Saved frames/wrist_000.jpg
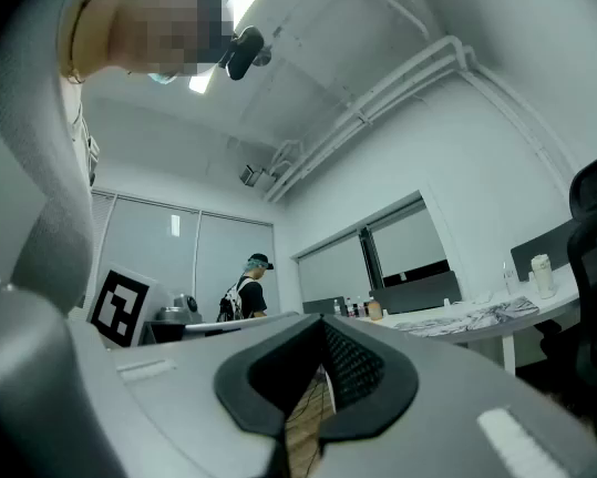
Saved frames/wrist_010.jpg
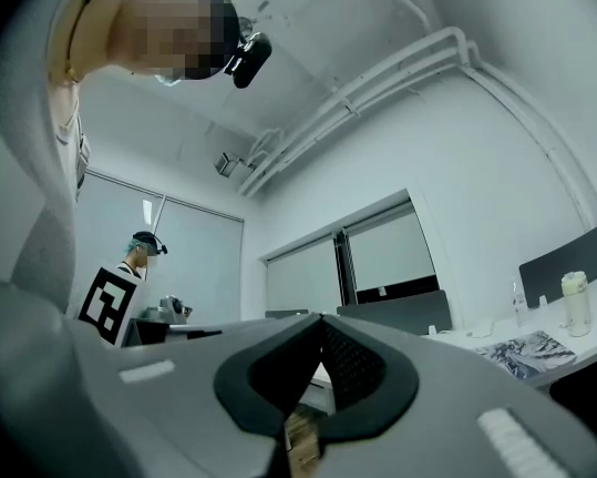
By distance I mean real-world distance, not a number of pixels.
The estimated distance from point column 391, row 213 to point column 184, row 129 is 3.24 m.
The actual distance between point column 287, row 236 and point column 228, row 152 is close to 1.74 m.
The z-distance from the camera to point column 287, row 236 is 2.05 m.
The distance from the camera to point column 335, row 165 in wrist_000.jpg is 2.17 m.
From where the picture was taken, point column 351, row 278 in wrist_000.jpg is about 1.91 m away.
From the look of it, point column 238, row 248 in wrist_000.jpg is 2.39 m from the camera.
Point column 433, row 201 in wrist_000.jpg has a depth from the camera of 1.11 m.
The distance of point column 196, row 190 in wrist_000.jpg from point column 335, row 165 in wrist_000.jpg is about 2.05 m.
